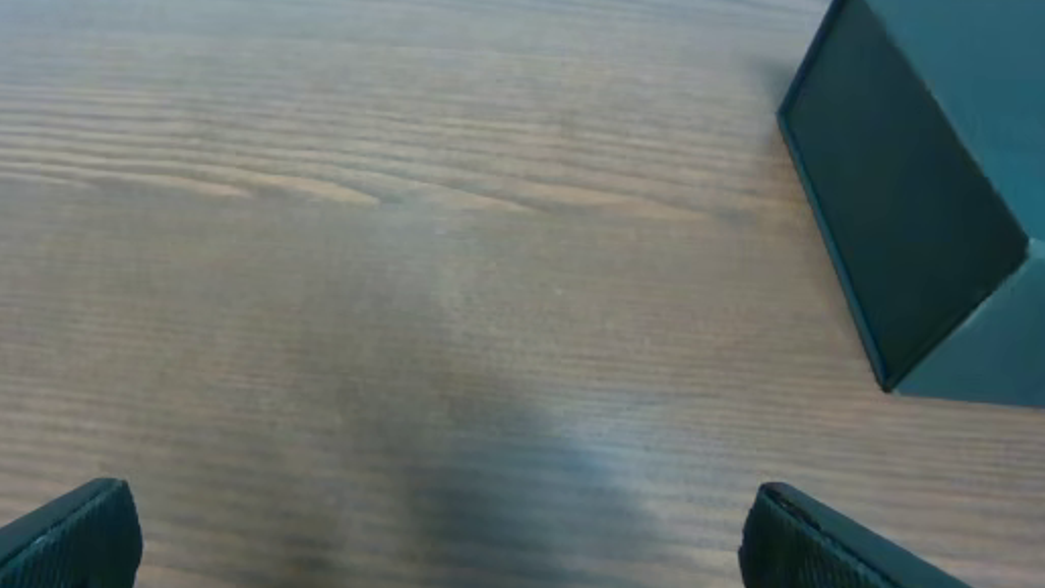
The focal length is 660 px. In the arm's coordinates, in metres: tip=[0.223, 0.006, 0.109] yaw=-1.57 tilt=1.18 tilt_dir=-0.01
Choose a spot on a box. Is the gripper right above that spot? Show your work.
Box: at (930, 112)
Going straight down, the gripper lands: below the picture
Offset right in the picture ≈ 0.185 m
Offset up in the picture ≈ 0.172 m
Picture right, in the arm's axes = (cos(yaw), sin(yaw)) = (cos(-1.57), sin(-1.57)) = (0.001, -1.000)
Picture up, in the arm's axes = (-sin(yaw), cos(yaw)) = (1.000, 0.001)
Move = offset right * picture right + offset up * picture up = 0.185 * (0.001, -1.000) + 0.172 * (1.000, 0.001) = (0.172, -0.185) m
Goal = tip + move = (0.223, 0.006) + (0.172, -0.185) = (0.395, -0.179) m
Length of the move = sqrt(0.172^2 + (-0.185)^2) = 0.253 m
Lined up (within 0.02 m)? 0.253 >= 0.02, so no
